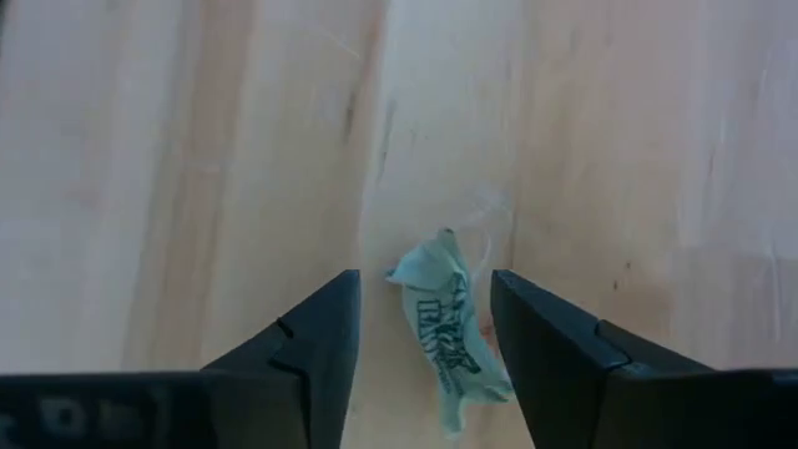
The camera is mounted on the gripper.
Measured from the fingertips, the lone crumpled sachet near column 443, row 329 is 1.1 centimetres away.
